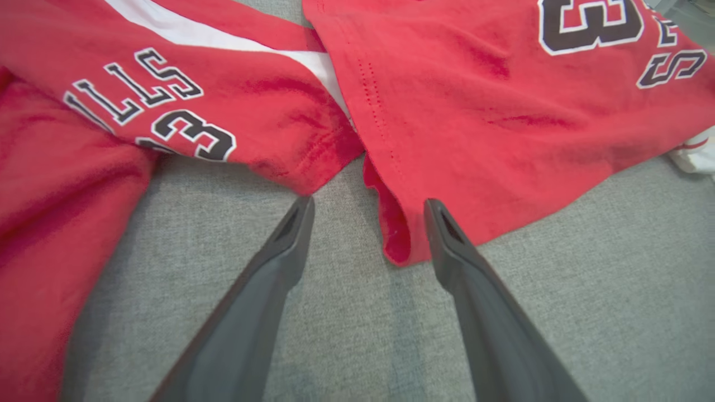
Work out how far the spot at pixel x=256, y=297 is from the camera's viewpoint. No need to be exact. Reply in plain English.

It's roughly 7 cm from the lens.

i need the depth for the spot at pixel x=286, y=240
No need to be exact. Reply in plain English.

8 cm, roughly.

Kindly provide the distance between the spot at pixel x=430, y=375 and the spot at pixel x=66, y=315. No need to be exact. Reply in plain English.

Straight line: 13 cm.

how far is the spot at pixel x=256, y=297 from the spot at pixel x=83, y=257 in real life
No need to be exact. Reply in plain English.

Close to 7 cm.

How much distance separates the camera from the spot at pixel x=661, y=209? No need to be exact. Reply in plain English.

Approximately 18 cm.

